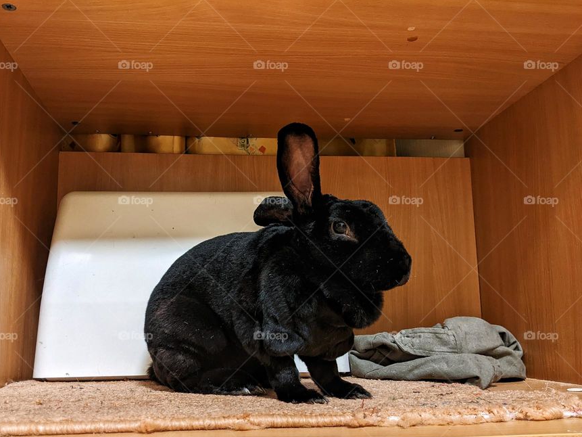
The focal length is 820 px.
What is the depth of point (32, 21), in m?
1.050
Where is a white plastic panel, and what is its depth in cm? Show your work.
Location: (122, 273)
Endpoints: (33, 376), (211, 192)
Span in the image = √((211 - 33)² + (376 - 192)²) = 256 px
Real span ≈ 38.8 cm
Distance from the camera = focal length × real span / span in the image = 820 × 38.8 / 256 = 124.3 cm
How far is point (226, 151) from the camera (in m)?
1.424
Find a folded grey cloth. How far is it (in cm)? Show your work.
Location: (441, 353)
Endpoints: (349, 354), (522, 352)
Span in the image = √((522 - 349)² + (354 - 352)²) = 173 px
Real span ≈ 25.2 cm
Distance from the camera = focal length × real span / span in the image = 820 × 25.2 / 173 = 119.4 cm
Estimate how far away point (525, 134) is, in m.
1.256
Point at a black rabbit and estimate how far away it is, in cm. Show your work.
Location: (276, 291)
Endpoints: (171, 387), (374, 204)
Span in the image = √((374 - 171)² + (387 - 204)²) = 273 px
Real span ≈ 32.4 cm
Distance from the camera = focal length × real span / span in the image = 820 × 32.4 / 273 = 97.3 cm
